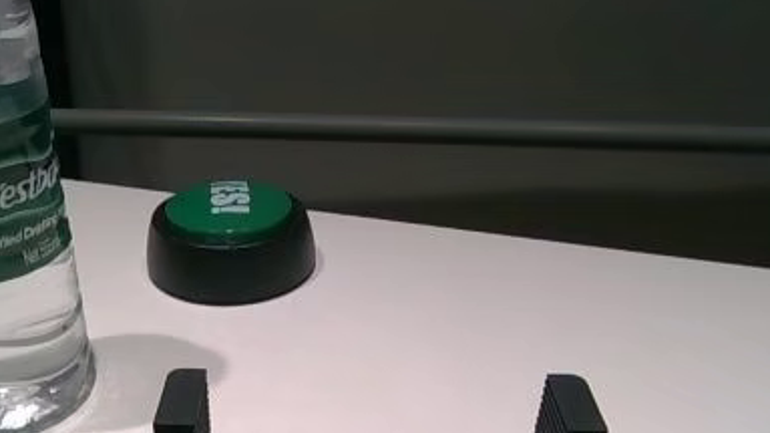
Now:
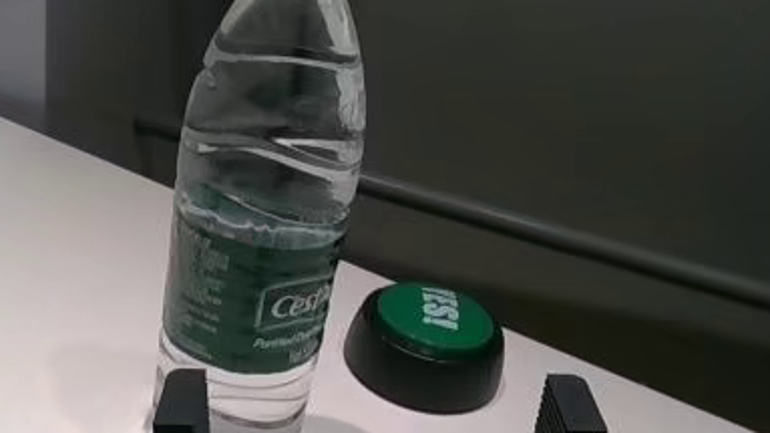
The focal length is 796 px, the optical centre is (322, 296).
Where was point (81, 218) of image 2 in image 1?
out of view
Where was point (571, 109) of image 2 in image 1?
[377, 5]
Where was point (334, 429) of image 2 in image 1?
[140, 343]
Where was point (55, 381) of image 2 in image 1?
out of view
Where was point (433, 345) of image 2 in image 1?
[230, 233]
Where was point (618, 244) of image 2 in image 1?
[446, 122]
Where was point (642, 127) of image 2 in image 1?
[449, 7]
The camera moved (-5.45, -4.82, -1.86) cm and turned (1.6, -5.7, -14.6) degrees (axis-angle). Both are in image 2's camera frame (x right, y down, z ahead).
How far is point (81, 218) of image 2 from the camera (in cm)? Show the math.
Match in image 1: out of view, so can't triangulate
Estimated depth ≈ 51.2 cm
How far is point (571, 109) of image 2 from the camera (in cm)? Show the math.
Match in image 1: (377, 5)
Lens distortion: small
With the camera's turn undone = (377, 5) rotated by (-1.6, 5.7, 14.6) degrees = (525, 59)
Parallax in y = 59 − 109 = -50 px
Pixels from centre = 59 − 296 = -237 px
Depth = (focal length × move down − pixels from centre × move ahead) / parallax = (796 × (-4.82) − (-237) × (-1.86)) / (-50) = (-3836.72 − 440.82) / (-50) = -4277.54 / (-50) = 85.6 cm
